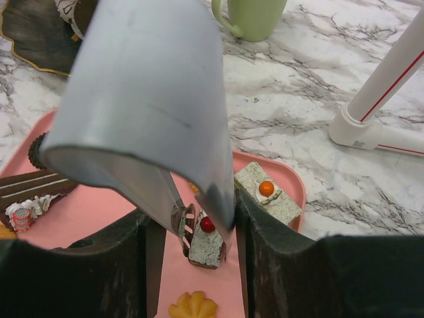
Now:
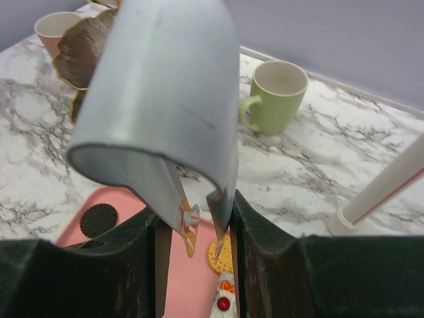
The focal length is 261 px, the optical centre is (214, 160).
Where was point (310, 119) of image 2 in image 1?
[302, 21]
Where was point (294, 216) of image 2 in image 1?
[288, 127]
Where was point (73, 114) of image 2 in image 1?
[3, 25]
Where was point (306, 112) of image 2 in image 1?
[297, 13]
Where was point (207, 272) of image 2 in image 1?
[189, 195]
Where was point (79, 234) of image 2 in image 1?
[28, 166]
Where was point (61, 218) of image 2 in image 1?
[6, 152]
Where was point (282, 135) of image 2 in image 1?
[269, 40]
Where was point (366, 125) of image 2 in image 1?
[368, 23]
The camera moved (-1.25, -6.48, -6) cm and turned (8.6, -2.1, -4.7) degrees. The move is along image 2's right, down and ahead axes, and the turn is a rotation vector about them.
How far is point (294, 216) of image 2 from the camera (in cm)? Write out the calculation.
In image 1: (288, 127)
Lens distortion: small
With the camera's turn undone = (288, 127) rotated by (-8.6, 2.1, 4.7) degrees = (299, 173)
Parallax in y = 173 - 216 = -43 px
Pixels from centre = 173 - 160 = 13 px
Depth = (focal length * move down - pixels from centre * move ahead) / parallax = (261 * (-6.48) - 13 * (-6)) / (-43) = (-1691.28 - (-78)) / (-43) = -1613.28 / (-43) = 37.5 cm
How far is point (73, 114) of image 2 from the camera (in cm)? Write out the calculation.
In image 1: (3, 25)
Lens distortion: small
With the camera's turn undone = (3, 25) rotated by (-8.6, 2.1, 4.7) degrees = (40, 60)
Parallax in y = 60 - 114 = -54 px
Pixels from centre = 60 - 160 = -100 px
Depth = (focal length * move down - pixels from centre * move ahead) / parallax = (261 * (-6.48) - (-100) * (-6)) / (-54) = (-1691.28 - 600) / (-54) = -2291.28 / (-54) = 42.4 cm
